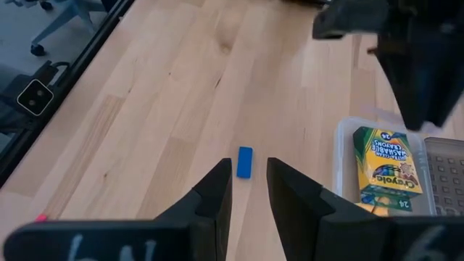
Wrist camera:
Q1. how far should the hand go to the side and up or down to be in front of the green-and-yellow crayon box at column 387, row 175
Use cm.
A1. Go 20.9 cm to the right and 11.9 cm down.

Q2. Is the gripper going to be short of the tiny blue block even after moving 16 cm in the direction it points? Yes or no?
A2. Yes

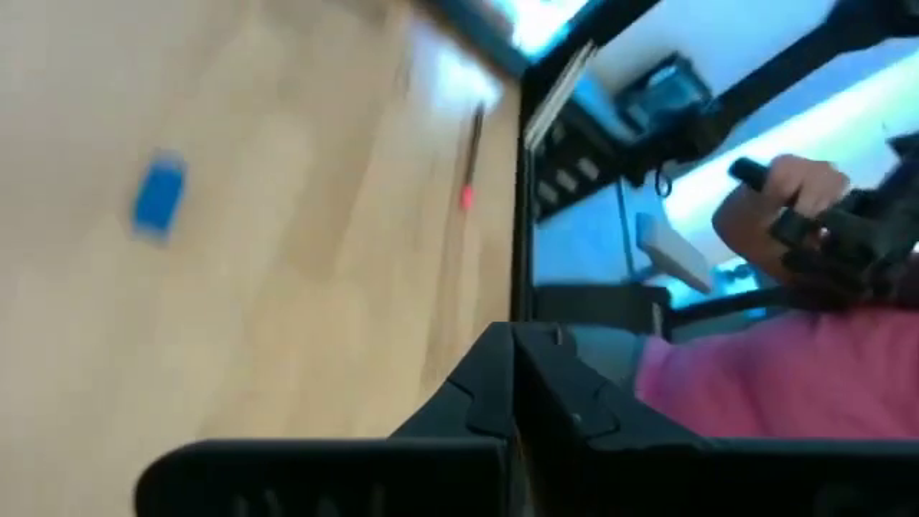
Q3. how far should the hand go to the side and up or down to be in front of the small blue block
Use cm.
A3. Go 20.8 cm to the left and 0.2 cm up.

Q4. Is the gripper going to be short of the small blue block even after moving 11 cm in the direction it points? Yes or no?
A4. Yes

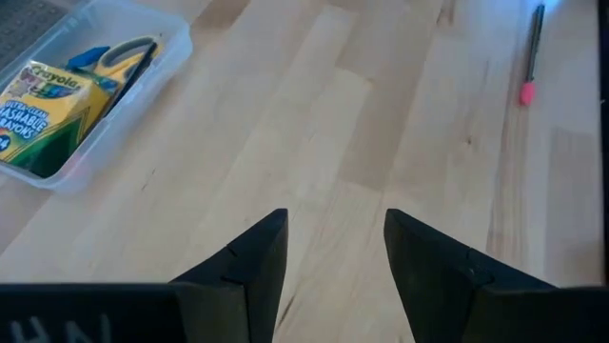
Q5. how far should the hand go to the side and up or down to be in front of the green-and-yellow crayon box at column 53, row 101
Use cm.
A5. Go 24.5 cm to the left and 2.3 cm up.

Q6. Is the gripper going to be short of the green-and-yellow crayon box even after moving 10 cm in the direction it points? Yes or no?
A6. Yes

